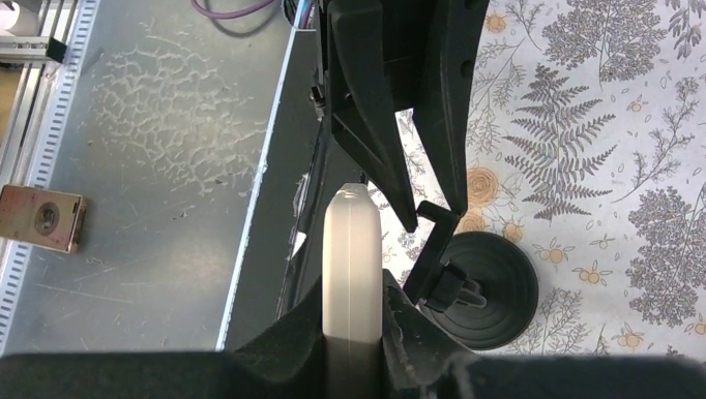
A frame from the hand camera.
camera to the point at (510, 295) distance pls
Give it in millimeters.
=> 403 millimeters
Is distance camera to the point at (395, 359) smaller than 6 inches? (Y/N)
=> Y
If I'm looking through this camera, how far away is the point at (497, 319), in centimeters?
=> 40.4 centimeters
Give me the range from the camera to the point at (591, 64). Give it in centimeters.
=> 43.2 centimeters
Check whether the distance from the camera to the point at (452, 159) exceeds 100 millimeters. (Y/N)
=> Y
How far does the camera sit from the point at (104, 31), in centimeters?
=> 66.3 centimeters
